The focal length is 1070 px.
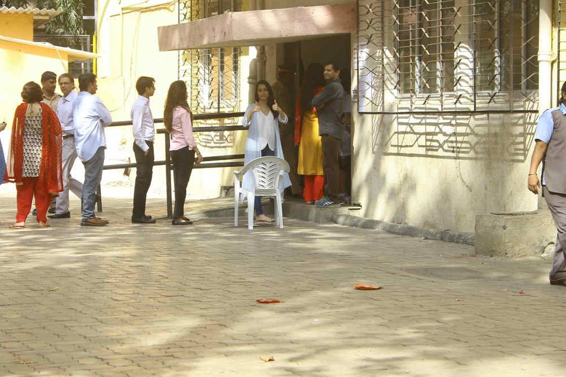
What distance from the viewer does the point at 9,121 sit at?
64.8 ft

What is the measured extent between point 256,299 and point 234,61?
9560 mm

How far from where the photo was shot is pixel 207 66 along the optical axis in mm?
17893

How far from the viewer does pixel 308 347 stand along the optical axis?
20.3ft

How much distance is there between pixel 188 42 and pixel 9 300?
791 cm

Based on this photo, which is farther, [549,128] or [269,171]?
[269,171]

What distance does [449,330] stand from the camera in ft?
21.8

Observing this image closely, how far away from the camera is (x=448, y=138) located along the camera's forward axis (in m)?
11.4

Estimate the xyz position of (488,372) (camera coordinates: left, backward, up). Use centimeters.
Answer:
(-106, -556, -96)

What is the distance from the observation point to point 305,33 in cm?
1277

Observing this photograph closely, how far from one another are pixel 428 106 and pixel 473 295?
4212 millimetres

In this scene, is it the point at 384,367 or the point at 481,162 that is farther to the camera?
the point at 481,162

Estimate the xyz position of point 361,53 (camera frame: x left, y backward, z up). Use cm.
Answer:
(-94, -1290, 163)

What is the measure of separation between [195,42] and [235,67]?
2.19 meters

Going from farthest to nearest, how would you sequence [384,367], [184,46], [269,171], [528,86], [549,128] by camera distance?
[184,46] > [269,171] > [528,86] > [549,128] > [384,367]

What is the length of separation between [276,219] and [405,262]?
10.7ft

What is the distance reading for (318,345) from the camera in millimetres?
6240

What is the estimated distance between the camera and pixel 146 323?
6847mm

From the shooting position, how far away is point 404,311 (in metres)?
7.29

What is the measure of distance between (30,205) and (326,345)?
6992 mm

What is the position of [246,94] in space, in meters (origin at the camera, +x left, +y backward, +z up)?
(0.57, -16.45, 1.44)

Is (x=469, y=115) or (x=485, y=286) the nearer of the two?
(x=485, y=286)

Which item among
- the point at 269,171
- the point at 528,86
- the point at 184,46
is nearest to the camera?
the point at 528,86
